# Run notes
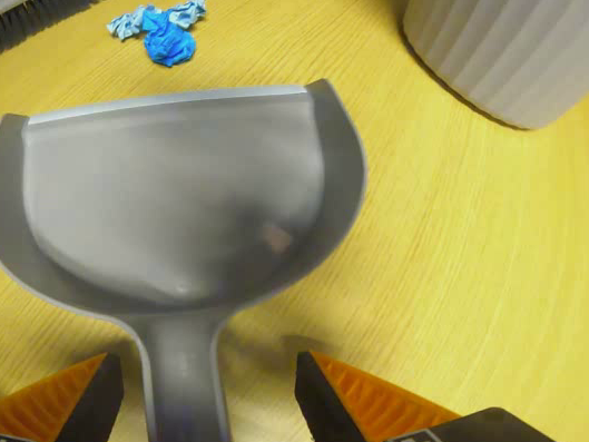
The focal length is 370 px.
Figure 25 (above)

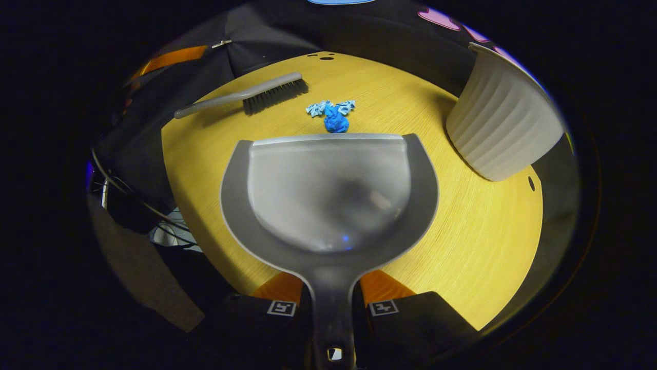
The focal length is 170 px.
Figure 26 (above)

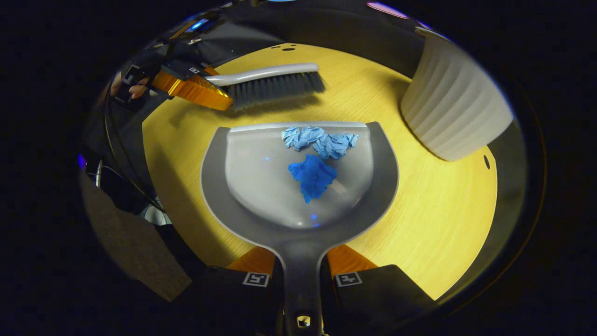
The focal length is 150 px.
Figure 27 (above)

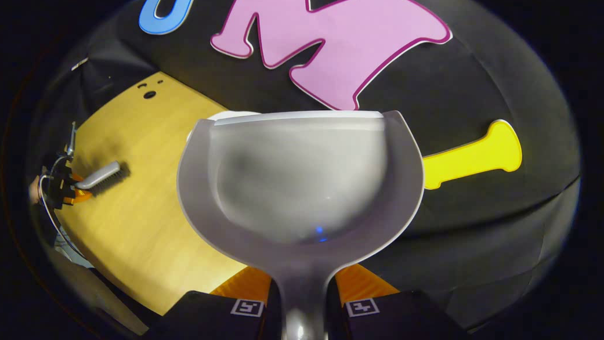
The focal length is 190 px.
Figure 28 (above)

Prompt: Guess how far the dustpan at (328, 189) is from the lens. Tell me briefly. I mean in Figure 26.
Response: That's 163 mm.

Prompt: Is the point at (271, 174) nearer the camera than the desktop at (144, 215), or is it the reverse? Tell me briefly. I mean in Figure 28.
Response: The point at (271, 174), it seems.

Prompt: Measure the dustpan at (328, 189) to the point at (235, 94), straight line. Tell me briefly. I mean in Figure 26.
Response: About 311 mm apart.

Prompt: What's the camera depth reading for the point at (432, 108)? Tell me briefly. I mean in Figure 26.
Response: The camera is 334 mm from the point at (432, 108).

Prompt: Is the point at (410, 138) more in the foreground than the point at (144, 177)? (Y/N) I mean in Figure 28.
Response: Y

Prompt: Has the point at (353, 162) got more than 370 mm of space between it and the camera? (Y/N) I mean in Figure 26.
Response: N

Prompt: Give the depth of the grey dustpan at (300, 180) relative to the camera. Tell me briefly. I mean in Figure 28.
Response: Depth: 161 mm.

